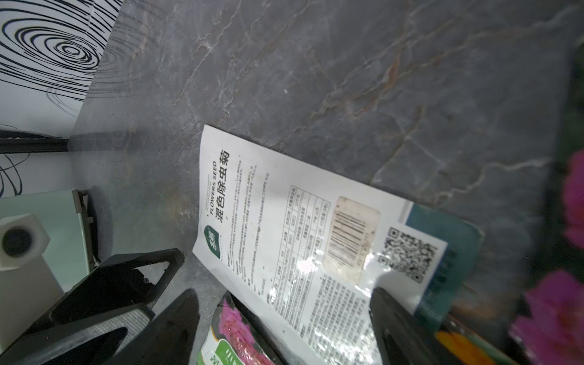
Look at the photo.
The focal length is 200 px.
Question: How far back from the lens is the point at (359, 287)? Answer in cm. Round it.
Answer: Maybe 10 centimeters.

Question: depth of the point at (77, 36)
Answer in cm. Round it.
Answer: Roughly 30 centimeters from the viewpoint.

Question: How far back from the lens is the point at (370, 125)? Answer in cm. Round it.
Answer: The point at (370, 125) sits about 9 centimeters away.

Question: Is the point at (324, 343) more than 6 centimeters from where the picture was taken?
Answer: yes

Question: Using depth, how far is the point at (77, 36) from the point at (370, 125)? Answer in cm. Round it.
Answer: They're about 45 centimeters apart.

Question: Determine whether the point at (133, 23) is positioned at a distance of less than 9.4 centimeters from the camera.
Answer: no

